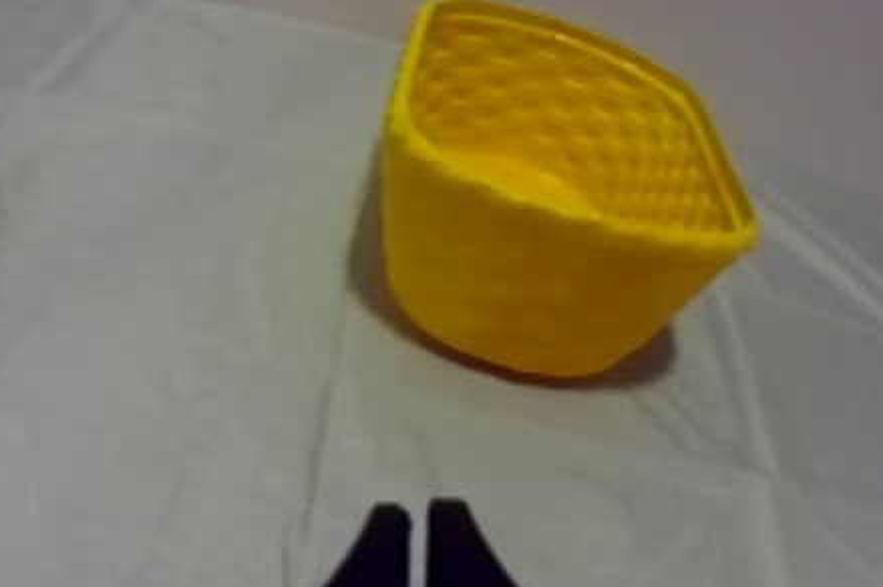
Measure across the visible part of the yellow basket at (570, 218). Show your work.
Physical span: about 16.0 cm
Edge pixels: (383, 151), (738, 253)
Span in the image = sqrt((738 - 383)^2 + (253 - 151)^2) = 369 px
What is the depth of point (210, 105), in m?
0.468
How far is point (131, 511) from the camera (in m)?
0.272
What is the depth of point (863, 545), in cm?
36.8
